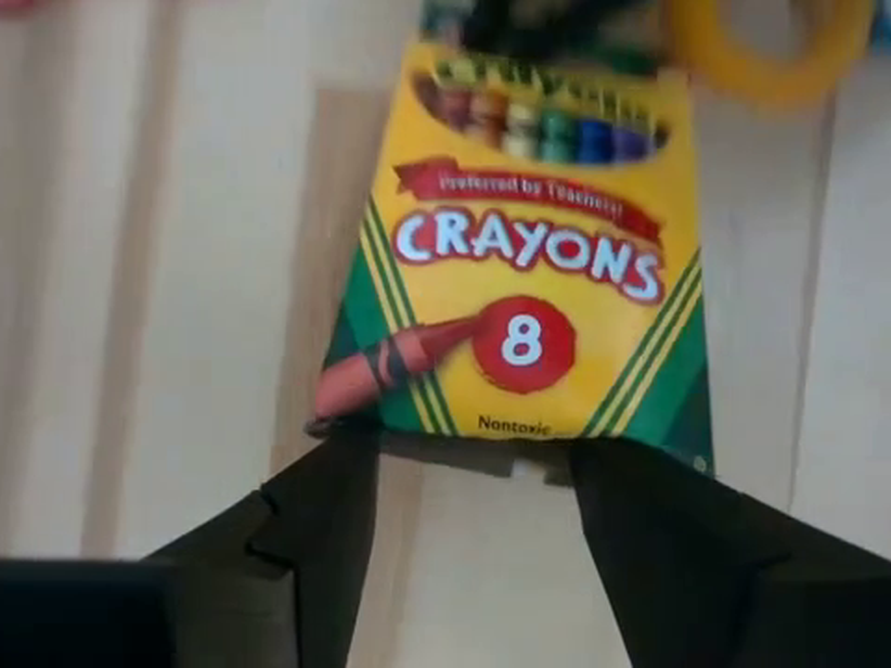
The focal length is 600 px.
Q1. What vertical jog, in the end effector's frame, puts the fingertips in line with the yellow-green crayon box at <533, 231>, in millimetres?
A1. up 37

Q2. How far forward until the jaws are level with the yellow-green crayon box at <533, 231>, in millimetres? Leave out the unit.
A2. 6

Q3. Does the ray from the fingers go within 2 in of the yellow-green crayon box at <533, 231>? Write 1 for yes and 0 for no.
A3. 1

